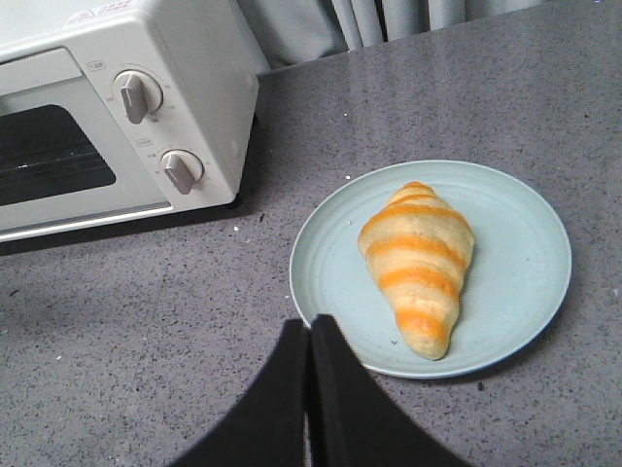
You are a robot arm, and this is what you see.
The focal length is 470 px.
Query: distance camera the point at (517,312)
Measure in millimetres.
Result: 320 mm
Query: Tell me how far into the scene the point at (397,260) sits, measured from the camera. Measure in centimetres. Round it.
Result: 33 cm
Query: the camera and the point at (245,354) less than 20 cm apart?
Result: no
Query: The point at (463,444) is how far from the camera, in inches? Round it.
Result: 11 in
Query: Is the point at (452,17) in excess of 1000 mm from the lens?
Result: no
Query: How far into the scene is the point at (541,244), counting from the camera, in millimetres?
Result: 345 mm
